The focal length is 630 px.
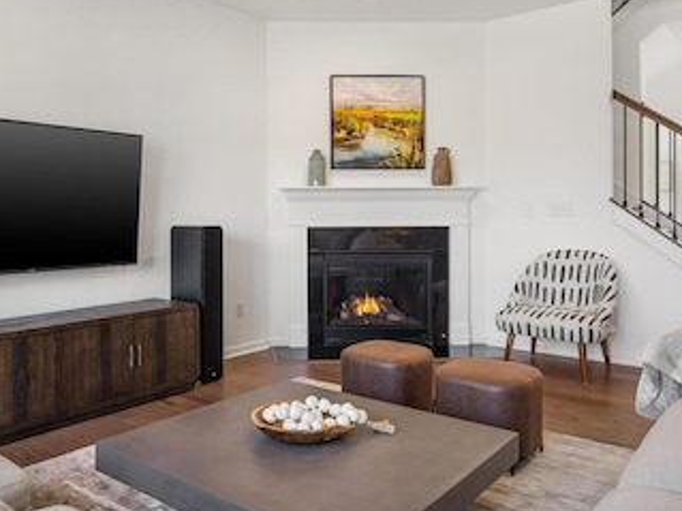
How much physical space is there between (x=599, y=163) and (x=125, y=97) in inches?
142

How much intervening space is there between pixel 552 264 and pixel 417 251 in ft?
3.38

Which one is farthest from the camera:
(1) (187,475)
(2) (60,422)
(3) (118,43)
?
(3) (118,43)

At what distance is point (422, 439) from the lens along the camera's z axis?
2.36 m

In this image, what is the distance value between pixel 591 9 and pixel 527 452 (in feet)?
11.8

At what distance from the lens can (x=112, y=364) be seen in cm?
357

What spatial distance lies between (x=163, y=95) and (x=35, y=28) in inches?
40.6

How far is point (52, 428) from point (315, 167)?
2.87 meters

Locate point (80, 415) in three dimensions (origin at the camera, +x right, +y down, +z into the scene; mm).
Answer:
(-1466, 890, 3417)

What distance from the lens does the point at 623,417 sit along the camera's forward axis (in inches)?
151

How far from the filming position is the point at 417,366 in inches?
129

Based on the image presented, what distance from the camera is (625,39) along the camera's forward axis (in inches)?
226

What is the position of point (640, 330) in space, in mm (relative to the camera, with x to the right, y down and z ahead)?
(2165, 528, 5076)

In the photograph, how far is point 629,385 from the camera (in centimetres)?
453

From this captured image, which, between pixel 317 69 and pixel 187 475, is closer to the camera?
pixel 187 475

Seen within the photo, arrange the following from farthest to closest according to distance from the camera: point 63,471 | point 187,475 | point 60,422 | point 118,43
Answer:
1. point 118,43
2. point 60,422
3. point 63,471
4. point 187,475

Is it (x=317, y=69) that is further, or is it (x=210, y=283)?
(x=317, y=69)

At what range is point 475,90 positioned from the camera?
554 cm

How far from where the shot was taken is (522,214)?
547 cm

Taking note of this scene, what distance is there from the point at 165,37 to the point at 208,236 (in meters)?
1.50

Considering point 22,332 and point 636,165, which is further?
point 636,165

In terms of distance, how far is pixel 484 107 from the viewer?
557 centimetres

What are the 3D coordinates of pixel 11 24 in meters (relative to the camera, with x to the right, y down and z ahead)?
(-1.95, -1.37, 3.41)
